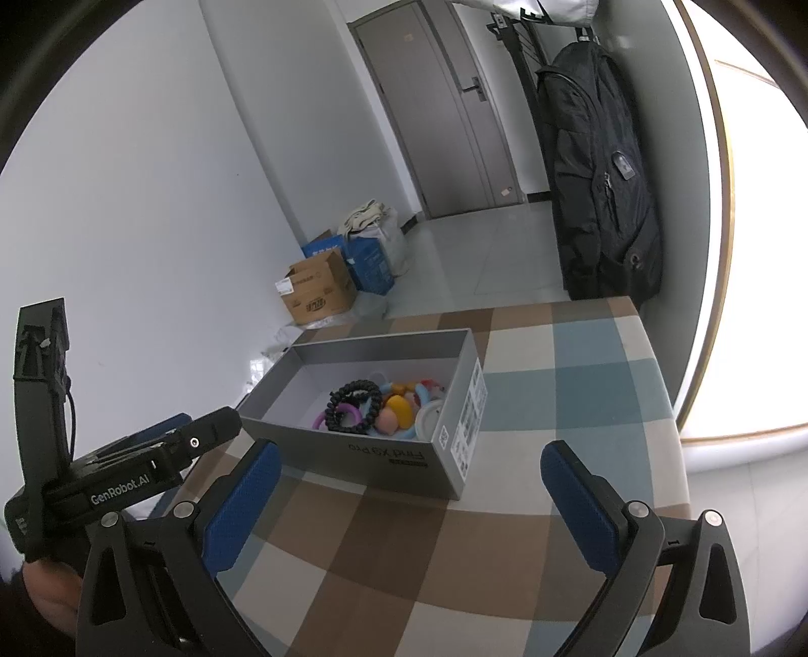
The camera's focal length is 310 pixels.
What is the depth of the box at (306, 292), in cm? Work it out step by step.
Actual size ≈ 29.2 cm
Edge pixels: (284, 303), (349, 274)
Size in pixels = √((349 - 284)² + (303 - 274)²) = 71 px
Distance from the camera = focal length · actual size / size in pixels = 310 · 29.2 / 71 = 127.5 cm
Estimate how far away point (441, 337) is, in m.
0.223
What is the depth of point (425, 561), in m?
0.149
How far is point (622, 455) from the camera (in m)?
0.153
